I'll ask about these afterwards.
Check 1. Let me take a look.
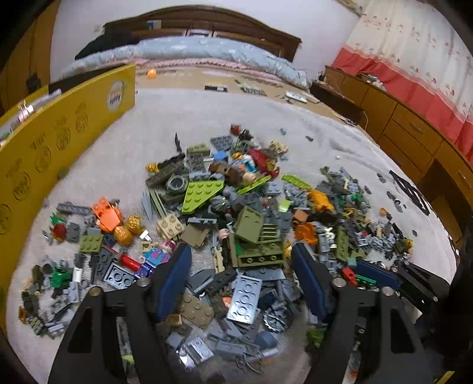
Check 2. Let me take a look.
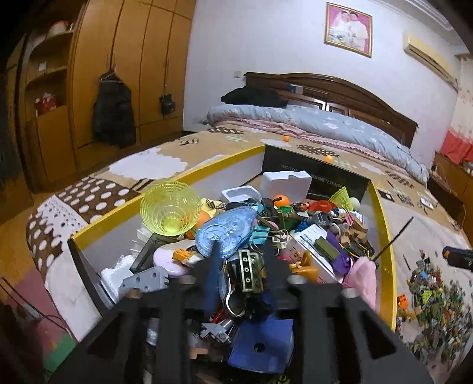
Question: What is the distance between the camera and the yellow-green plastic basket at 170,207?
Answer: approx. 7.0 inches

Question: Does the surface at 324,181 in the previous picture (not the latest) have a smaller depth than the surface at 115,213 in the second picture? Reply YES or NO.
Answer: NO

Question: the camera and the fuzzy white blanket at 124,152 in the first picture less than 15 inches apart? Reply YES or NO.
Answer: YES

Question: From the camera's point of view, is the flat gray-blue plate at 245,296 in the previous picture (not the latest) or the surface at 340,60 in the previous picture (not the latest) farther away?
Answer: the surface at 340,60 in the previous picture (not the latest)

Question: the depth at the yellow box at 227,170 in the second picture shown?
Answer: approx. 15.1 inches

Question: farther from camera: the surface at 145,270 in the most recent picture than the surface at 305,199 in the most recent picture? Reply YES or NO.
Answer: NO

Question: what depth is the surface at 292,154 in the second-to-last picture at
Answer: approx. 10.2 inches

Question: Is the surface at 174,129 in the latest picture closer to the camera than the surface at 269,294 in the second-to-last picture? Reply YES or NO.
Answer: NO

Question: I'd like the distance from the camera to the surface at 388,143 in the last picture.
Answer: approx. 41.3 inches

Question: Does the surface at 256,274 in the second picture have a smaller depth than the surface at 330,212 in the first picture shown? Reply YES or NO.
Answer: YES

